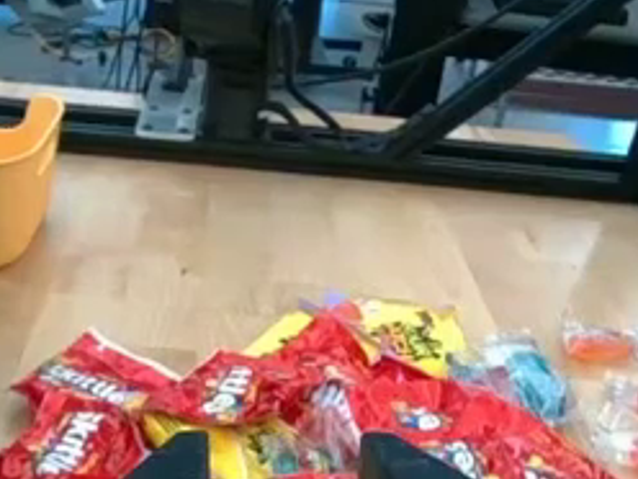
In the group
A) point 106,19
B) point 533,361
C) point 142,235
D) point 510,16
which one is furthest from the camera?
point 106,19

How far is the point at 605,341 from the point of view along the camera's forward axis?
0.534 m

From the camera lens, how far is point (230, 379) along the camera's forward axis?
0.407 meters

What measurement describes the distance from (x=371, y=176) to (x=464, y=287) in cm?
18.7

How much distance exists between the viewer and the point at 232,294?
0.529 metres

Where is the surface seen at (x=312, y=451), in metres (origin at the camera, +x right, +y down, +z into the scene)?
(-0.003, 0.095, 0.370)

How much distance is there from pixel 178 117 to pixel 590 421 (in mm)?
446

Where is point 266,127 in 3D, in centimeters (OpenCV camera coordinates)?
(-4.8, -9.7, 74.4)

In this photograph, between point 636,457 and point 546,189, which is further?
point 546,189

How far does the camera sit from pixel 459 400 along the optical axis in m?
0.421

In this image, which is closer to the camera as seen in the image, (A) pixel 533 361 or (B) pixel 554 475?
(B) pixel 554 475

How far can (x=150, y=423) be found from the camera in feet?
1.226

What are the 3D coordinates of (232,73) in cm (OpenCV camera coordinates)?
(-7.4, -13.7, 70.6)

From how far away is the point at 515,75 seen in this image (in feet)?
2.360

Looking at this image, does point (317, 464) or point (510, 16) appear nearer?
point (317, 464)

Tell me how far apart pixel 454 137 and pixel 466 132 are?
34mm

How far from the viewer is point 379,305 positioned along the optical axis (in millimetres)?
512

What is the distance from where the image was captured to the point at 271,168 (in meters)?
0.727

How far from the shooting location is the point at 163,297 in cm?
51.4

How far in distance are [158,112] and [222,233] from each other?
0.199m

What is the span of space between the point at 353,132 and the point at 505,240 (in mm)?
182

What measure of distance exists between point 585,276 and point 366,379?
0.861ft

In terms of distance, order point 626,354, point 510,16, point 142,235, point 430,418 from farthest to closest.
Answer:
point 510,16
point 142,235
point 626,354
point 430,418
